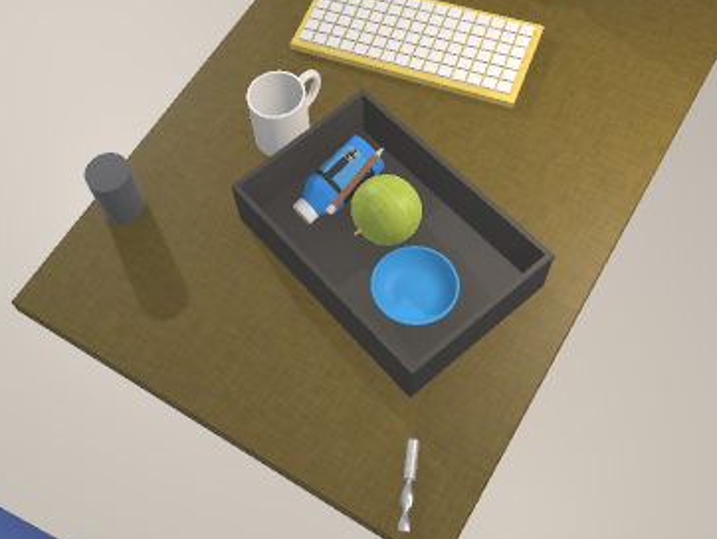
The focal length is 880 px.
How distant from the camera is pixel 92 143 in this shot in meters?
2.052

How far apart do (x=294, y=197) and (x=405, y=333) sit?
22.1cm

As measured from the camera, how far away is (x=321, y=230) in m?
1.048

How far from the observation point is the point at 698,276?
1863 millimetres

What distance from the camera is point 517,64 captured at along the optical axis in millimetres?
1133

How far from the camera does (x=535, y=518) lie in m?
1.651

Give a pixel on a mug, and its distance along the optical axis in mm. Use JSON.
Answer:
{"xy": [280, 100], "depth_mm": 1101}

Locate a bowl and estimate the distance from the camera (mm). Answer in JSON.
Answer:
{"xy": [414, 284], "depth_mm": 1009}

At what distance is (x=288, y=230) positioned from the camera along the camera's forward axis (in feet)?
3.441

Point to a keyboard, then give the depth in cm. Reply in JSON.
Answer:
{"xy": [418, 40], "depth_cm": 115.9}

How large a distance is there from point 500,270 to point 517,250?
39 mm

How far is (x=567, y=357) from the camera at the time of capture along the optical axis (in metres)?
1.789

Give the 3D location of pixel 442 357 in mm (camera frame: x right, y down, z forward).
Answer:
(86, 91, 928)

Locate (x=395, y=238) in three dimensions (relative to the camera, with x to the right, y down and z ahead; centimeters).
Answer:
(4.0, -3.4, 99.1)

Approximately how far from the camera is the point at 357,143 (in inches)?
40.41

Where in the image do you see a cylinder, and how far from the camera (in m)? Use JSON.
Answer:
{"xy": [115, 189], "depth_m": 0.996}
